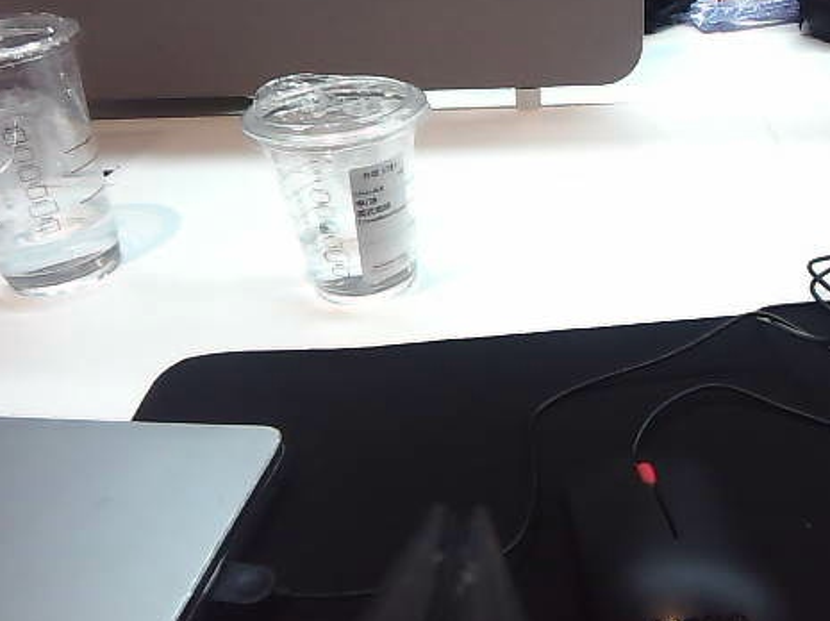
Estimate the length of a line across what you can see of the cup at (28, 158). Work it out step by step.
Physical size ≈ 15.6 cm
Opposite edges: (2, 17), (54, 293)
Size in pixels = sqrt((54 - 2)^2 + (293 - 17)^2) = 281 px
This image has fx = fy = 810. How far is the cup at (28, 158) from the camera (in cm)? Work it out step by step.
Distance from the camera = focal length * physical size / size in pixels = 810 * 15.6 / 281 = 45.0 cm
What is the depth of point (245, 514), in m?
0.28
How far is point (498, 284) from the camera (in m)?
0.46
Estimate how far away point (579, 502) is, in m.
0.28
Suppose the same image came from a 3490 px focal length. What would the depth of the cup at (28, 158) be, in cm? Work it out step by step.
Distance from the camera = focal length * physical size / size in pixels = 3490 * 15.6 / 281 = 193.8 cm
